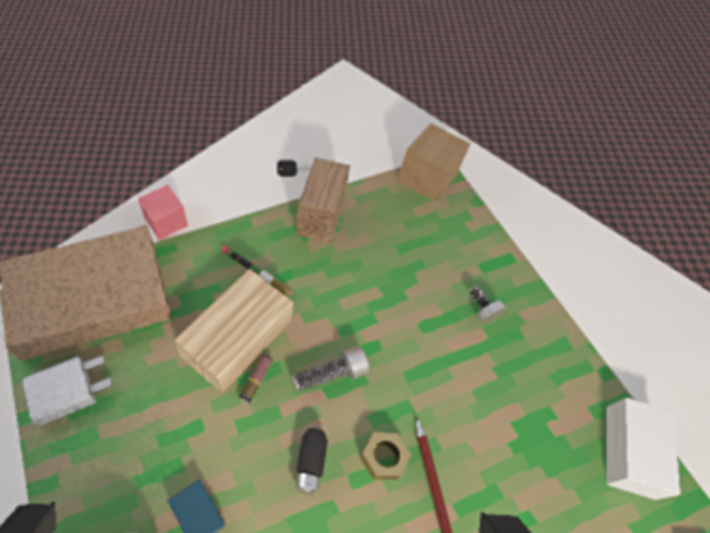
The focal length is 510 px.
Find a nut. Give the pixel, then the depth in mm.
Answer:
(397,450), 411 mm

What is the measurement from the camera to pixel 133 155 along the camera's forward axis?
143.9cm

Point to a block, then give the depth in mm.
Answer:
(196, 513), 357 mm

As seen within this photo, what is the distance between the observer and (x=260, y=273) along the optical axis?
481 millimetres

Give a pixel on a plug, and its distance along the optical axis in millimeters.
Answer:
[310, 460], 386 millimeters

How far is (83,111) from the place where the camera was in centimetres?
150.6

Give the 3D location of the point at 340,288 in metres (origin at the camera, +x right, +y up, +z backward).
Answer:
(-0.018, -0.021, -0.494)

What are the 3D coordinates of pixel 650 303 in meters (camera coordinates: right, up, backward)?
(0.267, -0.035, -0.536)

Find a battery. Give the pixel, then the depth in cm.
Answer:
(255, 379), 42.3 cm

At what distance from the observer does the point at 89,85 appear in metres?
1.57

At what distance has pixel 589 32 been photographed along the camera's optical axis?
6.584 ft

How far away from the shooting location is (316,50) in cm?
178.9

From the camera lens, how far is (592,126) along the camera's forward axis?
1.74 metres

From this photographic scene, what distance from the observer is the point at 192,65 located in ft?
5.50

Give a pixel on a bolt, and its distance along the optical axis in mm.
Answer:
[334,369], 431 mm

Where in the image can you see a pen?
[443,521]
